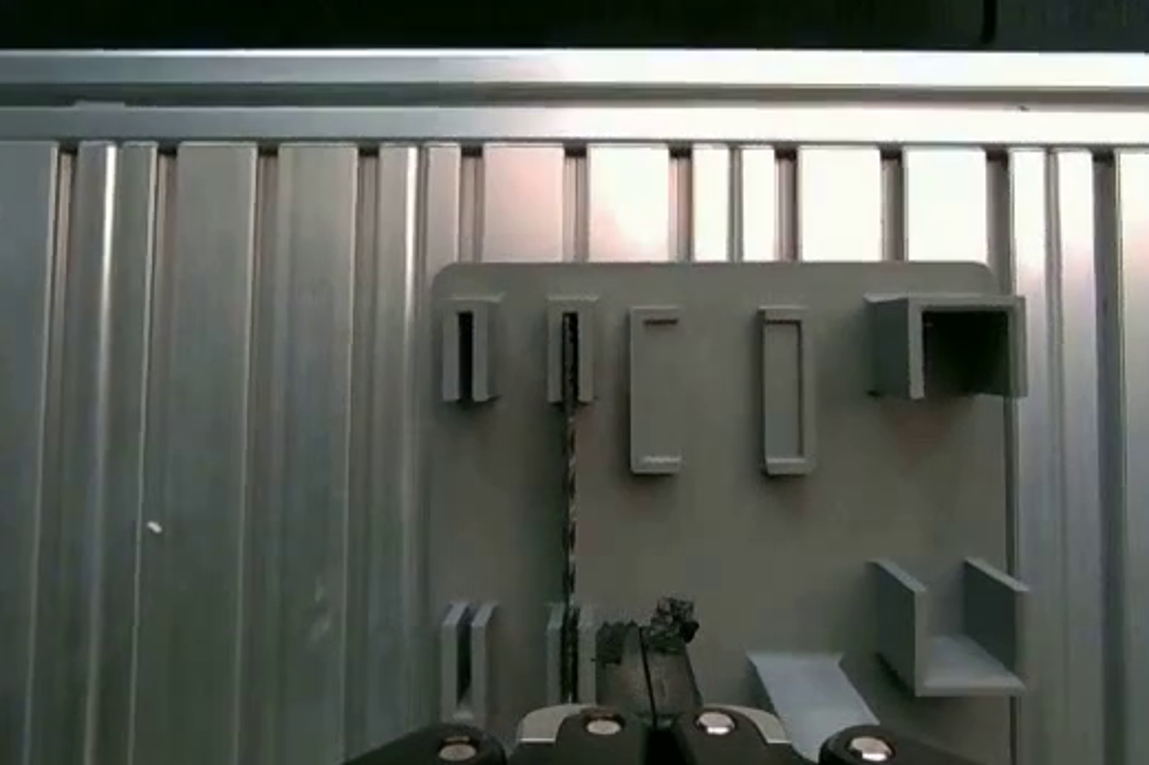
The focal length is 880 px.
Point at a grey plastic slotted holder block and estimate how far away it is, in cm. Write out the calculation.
Position in the image: (744, 477)
Endpoints: (426, 514), (1004, 514)
Apparent size = 1004 − 426 = 578 px
Actual size ≈ 21.0 cm
Depth = focal length × actual size ÷ apparent size = 880 × 21.0 ÷ 578 = 32.0 cm
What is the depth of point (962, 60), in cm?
32.9
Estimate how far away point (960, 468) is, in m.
0.316
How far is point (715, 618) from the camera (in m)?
0.314
